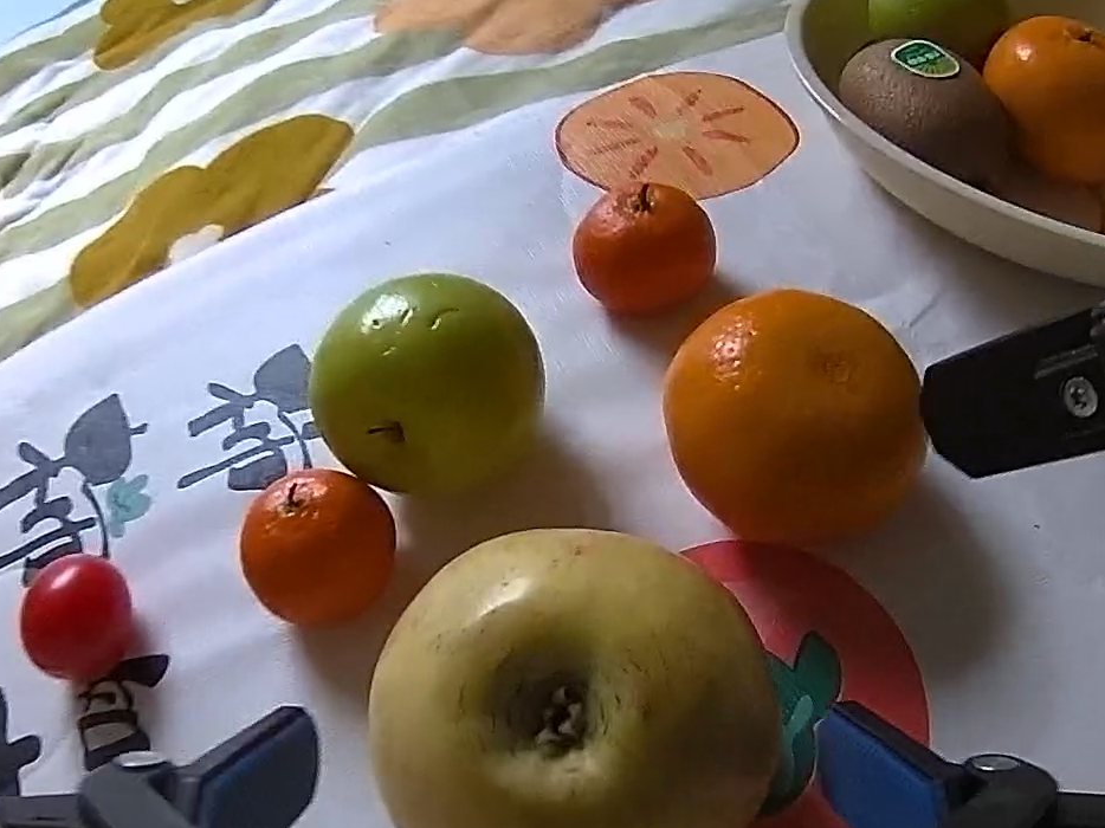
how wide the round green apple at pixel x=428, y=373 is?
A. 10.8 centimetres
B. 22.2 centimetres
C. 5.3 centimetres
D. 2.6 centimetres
C
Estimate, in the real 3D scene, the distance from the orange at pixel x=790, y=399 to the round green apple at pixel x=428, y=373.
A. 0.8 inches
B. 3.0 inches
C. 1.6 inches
B
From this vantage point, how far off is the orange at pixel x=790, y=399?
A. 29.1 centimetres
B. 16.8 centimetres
B
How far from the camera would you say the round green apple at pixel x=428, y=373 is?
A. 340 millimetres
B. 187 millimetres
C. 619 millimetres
B
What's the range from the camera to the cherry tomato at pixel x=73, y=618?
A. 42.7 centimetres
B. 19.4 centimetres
B
